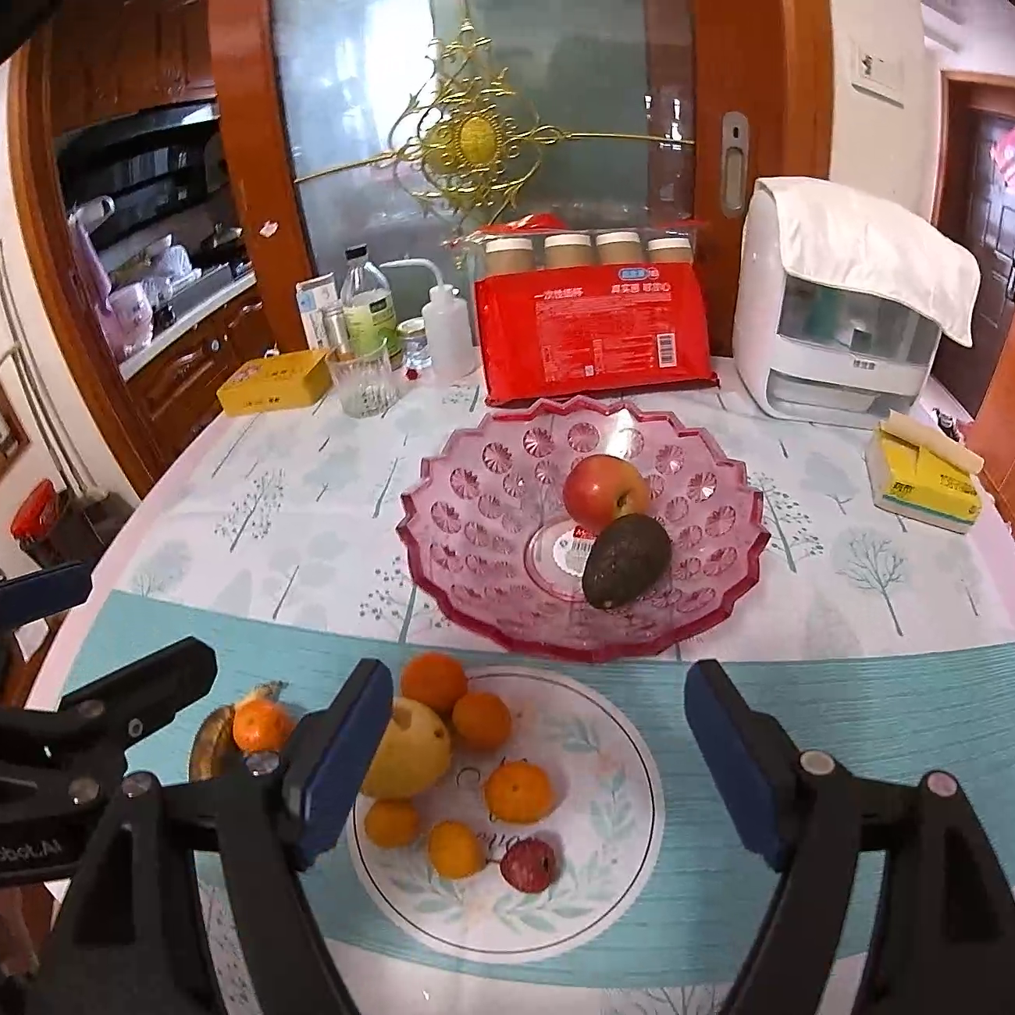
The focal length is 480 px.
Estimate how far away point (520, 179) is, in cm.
52.6
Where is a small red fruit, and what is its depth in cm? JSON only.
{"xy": [528, 863], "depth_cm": 21.5}
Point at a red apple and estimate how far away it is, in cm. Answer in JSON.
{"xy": [603, 489], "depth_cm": 37.4}
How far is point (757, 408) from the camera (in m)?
0.546
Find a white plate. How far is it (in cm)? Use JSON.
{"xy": [615, 820], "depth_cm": 25.3}
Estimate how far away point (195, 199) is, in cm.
136.0
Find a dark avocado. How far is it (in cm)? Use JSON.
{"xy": [627, 559], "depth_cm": 32.9}
